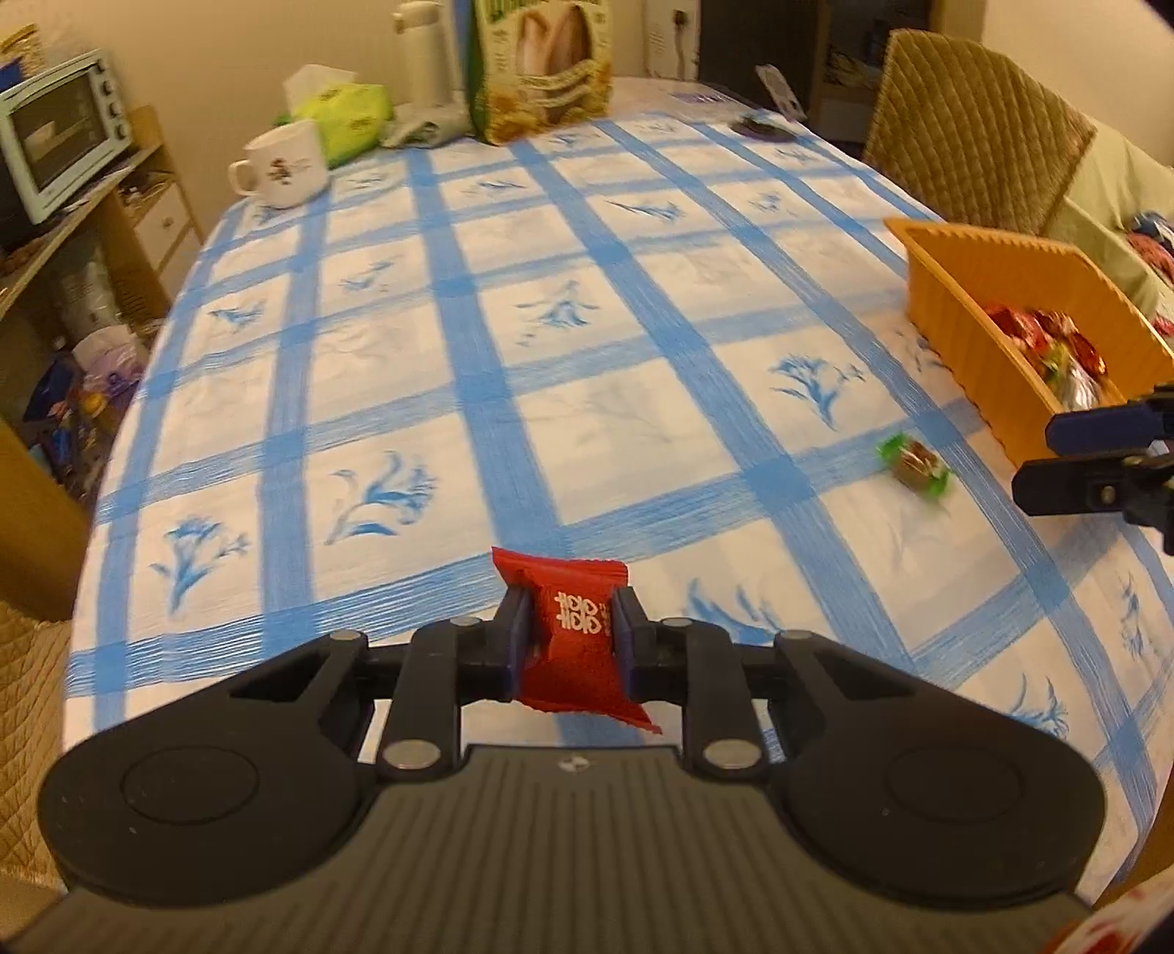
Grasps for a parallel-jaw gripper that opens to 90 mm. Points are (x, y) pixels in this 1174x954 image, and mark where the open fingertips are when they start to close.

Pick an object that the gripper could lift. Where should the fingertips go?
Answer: [[891, 498], [928, 444]]

